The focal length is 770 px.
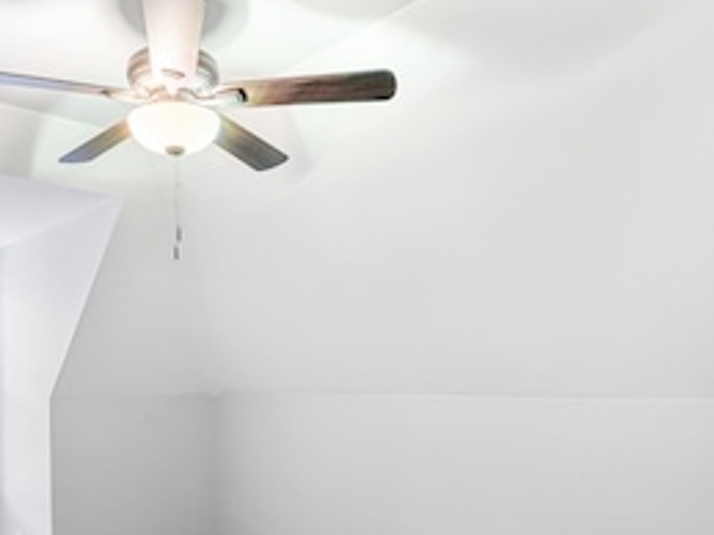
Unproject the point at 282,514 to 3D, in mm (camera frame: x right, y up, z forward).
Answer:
(-458, -1477, 4463)

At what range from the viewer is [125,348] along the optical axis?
4.33m

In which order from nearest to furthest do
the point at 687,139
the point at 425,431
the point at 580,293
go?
the point at 687,139 → the point at 580,293 → the point at 425,431

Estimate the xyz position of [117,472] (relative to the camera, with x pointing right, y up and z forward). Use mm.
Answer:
(-1474, -1260, 4454)

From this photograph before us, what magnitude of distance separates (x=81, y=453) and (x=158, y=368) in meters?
0.69

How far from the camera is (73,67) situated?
2.86 m

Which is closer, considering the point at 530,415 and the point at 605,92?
the point at 605,92

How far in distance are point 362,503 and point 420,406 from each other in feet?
2.17

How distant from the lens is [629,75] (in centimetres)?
238

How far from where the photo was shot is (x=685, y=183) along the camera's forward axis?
246 centimetres

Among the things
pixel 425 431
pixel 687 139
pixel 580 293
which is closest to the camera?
pixel 687 139

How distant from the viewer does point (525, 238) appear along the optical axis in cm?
288

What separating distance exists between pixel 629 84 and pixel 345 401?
233 cm

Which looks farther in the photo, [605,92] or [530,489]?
[530,489]

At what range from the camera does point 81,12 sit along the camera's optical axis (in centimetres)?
248

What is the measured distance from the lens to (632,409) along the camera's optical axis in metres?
3.09

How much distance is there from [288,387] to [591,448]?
182 cm

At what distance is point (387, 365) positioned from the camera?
3.78 metres

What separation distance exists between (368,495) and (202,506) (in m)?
1.39

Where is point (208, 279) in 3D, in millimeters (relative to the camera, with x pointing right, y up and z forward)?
(-835, -77, 4170)

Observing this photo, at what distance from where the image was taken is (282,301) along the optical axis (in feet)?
12.8

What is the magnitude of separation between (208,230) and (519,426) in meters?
1.76

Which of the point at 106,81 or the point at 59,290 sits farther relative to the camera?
the point at 59,290
